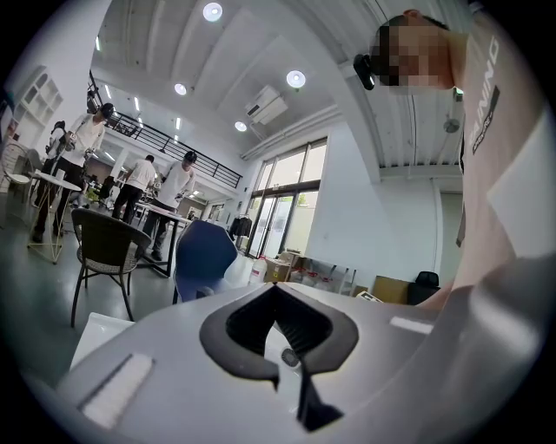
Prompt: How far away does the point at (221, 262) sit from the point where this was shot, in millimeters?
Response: Seen from the camera, the point at (221, 262) lies at a depth of 923 millimeters.

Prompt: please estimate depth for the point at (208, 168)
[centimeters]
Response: Measured from the camera, the point at (208, 168) is 500.7 centimeters away.

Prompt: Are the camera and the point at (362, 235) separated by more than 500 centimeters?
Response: no

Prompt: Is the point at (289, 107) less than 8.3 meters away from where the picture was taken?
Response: yes

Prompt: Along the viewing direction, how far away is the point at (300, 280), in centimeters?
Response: From the viewpoint of this photo, the point at (300, 280) is 203.7 centimeters away.

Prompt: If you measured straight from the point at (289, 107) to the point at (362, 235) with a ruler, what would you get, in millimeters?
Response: The point at (289, 107) and the point at (362, 235) sit about 4605 millimeters from each other.

